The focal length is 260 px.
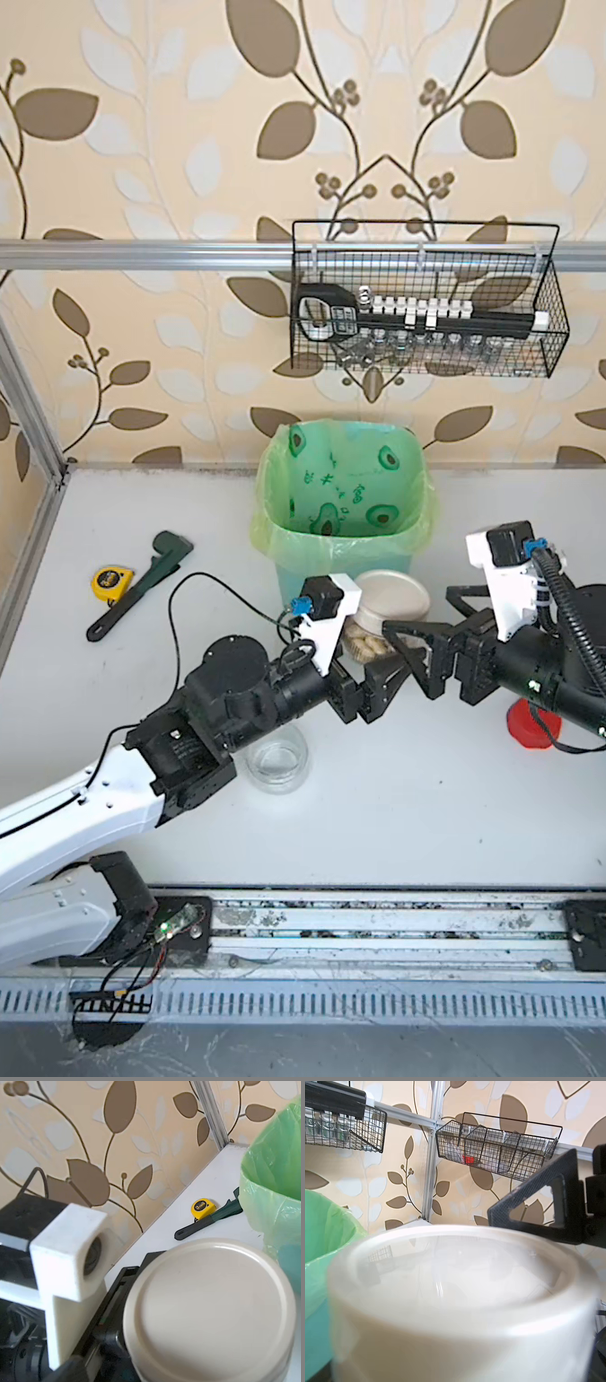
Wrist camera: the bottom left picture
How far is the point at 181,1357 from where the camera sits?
0.363ft

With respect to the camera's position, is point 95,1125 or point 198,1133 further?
point 198,1133

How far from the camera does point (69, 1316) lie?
153 millimetres

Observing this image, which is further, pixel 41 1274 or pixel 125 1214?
pixel 125 1214

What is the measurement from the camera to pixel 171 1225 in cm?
74.0

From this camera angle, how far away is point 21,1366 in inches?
7.77

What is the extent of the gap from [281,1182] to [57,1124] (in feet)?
1.70

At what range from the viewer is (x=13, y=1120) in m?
0.61

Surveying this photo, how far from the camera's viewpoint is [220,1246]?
0.456 feet

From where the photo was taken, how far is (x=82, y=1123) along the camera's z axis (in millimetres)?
674

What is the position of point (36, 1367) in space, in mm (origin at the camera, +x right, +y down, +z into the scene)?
(-70, 82, 195)

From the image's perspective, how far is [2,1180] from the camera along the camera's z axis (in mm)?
638

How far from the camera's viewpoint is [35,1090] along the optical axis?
0.61 meters

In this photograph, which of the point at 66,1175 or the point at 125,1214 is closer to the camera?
the point at 66,1175

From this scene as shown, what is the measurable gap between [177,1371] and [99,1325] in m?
0.08

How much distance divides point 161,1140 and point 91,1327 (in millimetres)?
691

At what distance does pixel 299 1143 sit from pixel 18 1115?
563 mm

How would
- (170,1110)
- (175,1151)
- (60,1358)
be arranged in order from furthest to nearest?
(175,1151) > (170,1110) > (60,1358)

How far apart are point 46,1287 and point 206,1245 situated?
0.258 ft

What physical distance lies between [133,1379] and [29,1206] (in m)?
0.11

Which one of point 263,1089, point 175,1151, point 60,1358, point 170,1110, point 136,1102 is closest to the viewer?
point 60,1358

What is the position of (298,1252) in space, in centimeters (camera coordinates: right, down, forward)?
(17.4, 2.3, 27.9)

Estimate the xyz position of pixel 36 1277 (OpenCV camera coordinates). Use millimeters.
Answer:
(-48, 19, 132)
